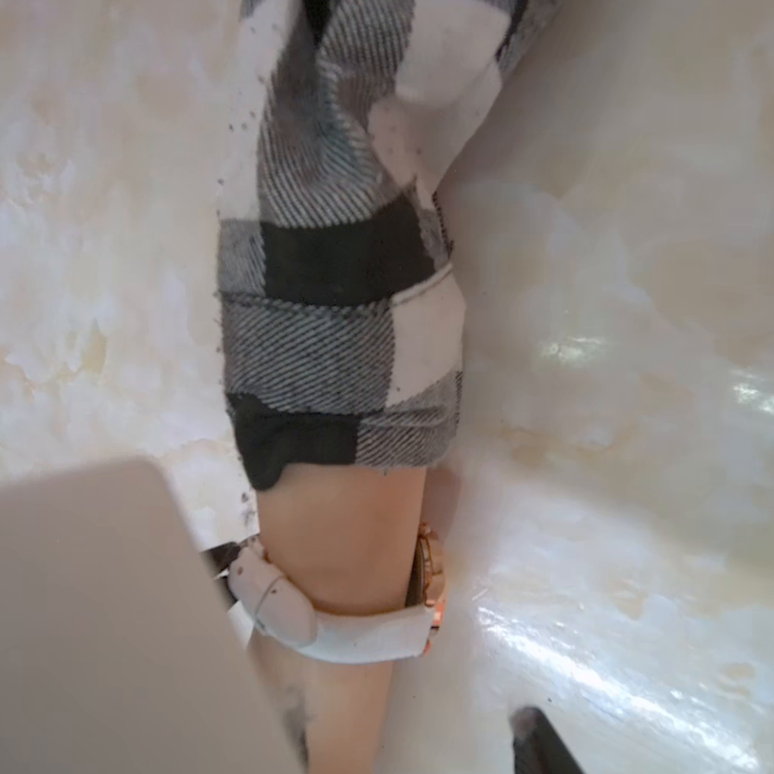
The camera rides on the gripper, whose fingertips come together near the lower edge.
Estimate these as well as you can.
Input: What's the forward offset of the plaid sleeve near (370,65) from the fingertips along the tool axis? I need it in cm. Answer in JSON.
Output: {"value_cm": 4}
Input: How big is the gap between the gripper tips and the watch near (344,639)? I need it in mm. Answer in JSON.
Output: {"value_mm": 31}
